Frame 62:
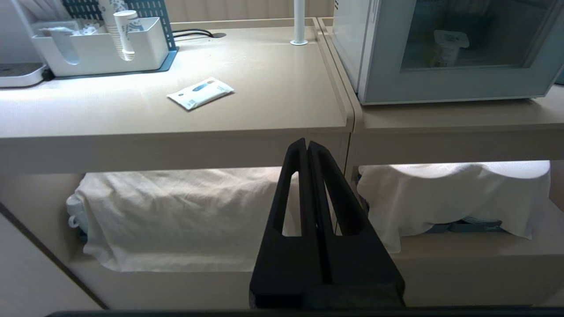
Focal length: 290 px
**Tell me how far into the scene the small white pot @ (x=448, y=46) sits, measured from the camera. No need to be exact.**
56 centimetres

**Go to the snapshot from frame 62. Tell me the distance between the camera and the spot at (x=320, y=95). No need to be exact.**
64 centimetres

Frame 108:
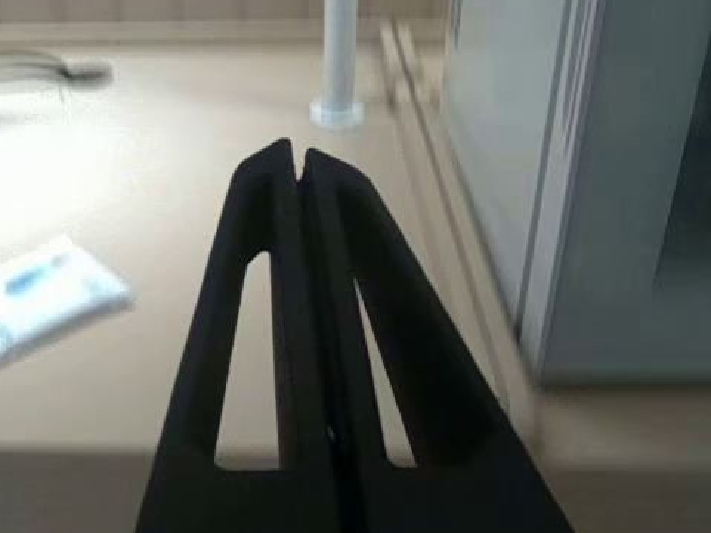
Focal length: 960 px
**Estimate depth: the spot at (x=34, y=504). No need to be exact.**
60 centimetres

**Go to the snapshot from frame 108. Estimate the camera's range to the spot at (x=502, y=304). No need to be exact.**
69 centimetres

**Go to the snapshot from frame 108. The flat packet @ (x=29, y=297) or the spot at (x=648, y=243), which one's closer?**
The spot at (x=648, y=243)

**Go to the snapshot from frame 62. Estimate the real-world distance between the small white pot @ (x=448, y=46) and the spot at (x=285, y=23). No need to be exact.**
66 centimetres

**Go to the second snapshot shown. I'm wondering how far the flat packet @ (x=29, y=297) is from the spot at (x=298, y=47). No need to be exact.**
56 centimetres

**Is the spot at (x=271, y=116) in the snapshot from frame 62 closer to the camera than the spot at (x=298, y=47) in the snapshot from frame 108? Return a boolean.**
True

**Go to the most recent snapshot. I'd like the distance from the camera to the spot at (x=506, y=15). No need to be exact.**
68 centimetres

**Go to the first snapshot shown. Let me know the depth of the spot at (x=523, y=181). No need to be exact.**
78 centimetres

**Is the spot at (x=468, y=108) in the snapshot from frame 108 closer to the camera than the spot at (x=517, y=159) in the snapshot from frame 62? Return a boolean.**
False

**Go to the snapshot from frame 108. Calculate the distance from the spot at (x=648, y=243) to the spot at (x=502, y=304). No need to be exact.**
13 centimetres

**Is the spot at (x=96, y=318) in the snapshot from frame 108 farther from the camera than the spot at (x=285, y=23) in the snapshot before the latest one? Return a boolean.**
False

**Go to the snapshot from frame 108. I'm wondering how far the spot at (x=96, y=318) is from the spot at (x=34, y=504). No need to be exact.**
15 centimetres

